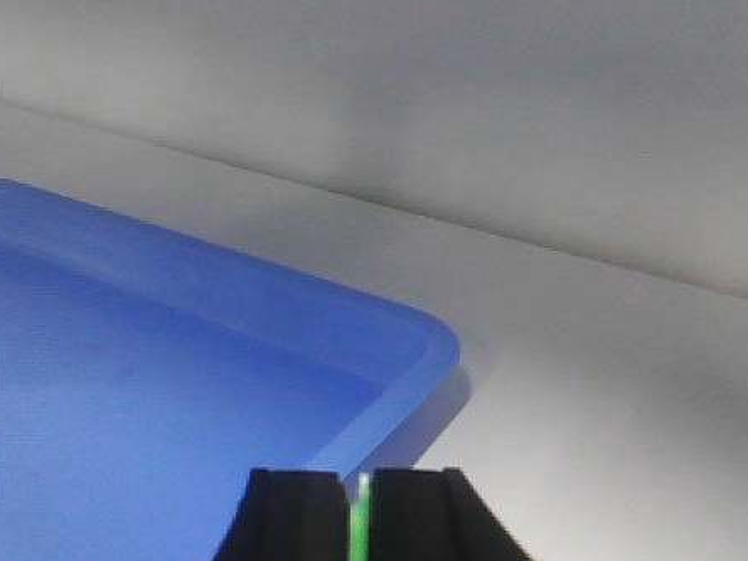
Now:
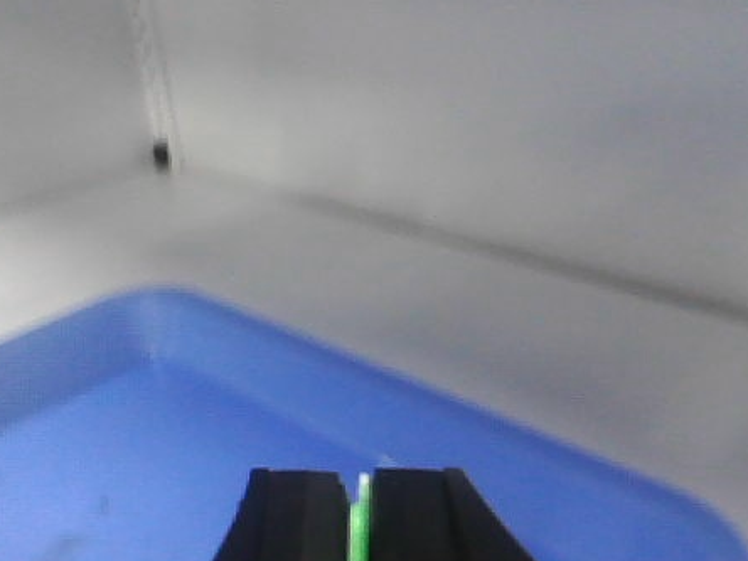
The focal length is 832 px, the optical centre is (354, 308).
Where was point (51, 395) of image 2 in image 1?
out of view
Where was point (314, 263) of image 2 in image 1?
[127, 178]
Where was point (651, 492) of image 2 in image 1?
[392, 308]
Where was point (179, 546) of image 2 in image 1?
[11, 364]
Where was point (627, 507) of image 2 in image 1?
[375, 318]
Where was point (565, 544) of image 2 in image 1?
[330, 354]
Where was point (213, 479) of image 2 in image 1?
[39, 321]
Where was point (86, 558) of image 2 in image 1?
out of view
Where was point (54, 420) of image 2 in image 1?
out of view
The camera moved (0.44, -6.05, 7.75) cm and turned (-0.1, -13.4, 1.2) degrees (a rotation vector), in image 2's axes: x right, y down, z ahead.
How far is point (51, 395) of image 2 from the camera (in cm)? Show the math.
Match in image 1: out of view, so can't triangulate
Depth ≈ 39.2 cm
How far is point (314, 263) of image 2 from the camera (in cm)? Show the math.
Match in image 1: (127, 178)
Lens distortion: small
Corrected for the turn = (127, 178) rotated by (0.1, 13.4, -1.2) degrees = (324, 184)
Parallax in y = 184 - 263 = -79 px
Pixels from centre = 184 - 308 = -124 px
Depth = (focal length · move down - pixels from centre · move ahead) / parallax = (832 · (-6.05) - (-124) · 7.75) / (-79) = (-5033.6 - (-961)) / (-79) = -4072.6 / (-79) = 51.6 cm
